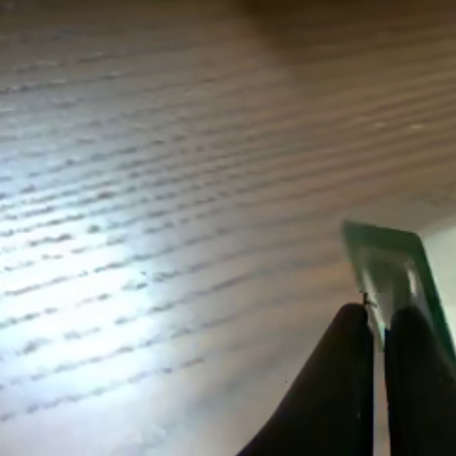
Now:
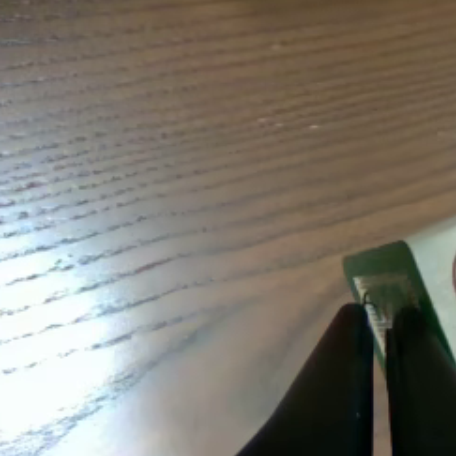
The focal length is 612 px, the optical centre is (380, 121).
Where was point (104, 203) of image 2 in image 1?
[182, 215]
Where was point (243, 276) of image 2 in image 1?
[327, 293]
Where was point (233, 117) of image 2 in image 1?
[327, 117]
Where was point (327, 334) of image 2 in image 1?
on the gripper
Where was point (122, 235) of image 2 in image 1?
[201, 250]
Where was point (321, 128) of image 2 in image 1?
[421, 129]
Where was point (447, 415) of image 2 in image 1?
on the gripper
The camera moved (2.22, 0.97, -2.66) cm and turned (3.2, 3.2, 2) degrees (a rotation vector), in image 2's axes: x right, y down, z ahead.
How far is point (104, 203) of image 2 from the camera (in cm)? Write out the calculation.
In image 1: (182, 215)
Lens distortion: small
Corrected for the turn = (182, 215) rotated by (-3.2, -3.2, -2) degrees = (145, 260)
Disparity in y = 260 - 203 = 57 px
Pixels from centre = 260 - 121 = 139 px
Depth = (focal length · move down - pixels from centre · move ahead) / disparity = (612 · 0.97 - 139 · (-2.66)) / 57 = (593.64 - (-369.74)) / 57 = 963.38 / 57 = 16.9 cm
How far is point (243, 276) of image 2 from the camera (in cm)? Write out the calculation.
In image 1: (327, 293)
Lens distortion: small
Corrected for the turn = (327, 293) rotated by (-3.2, -3.2, -2) degrees = (298, 334)
Disparity in y = 334 - 276 = 58 px
Pixels from centre = 334 - 121 = 213 px
Depth = (focal length · move down - pixels from centre · move ahead) / disparity = (612 · 0.97 - 213 · (-2.66)) / 58 = (593.64 - (-566.58)) / 58 = 1160.22 / 58 = 20.0 cm
